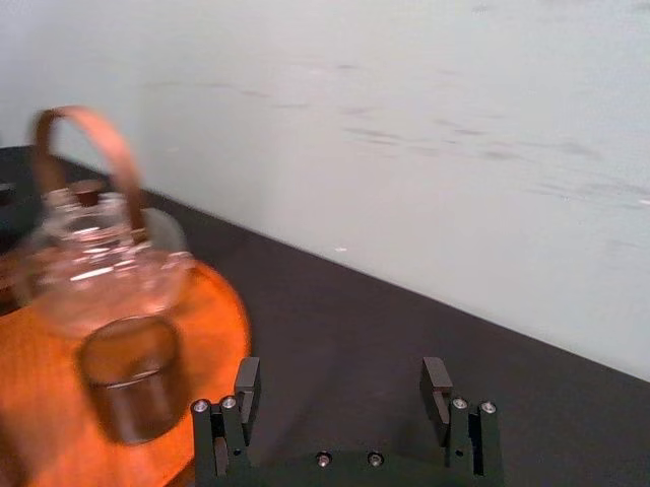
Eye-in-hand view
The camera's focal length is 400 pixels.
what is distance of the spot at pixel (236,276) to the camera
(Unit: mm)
approx. 447 millimetres

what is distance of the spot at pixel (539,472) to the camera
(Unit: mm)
approx. 271 millimetres

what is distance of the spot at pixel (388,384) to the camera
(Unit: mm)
approx. 330 millimetres

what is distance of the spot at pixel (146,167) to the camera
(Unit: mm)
approx. 627 millimetres

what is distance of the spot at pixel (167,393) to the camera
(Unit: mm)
approx. 262 millimetres

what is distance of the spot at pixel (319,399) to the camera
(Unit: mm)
approx. 313 millimetres

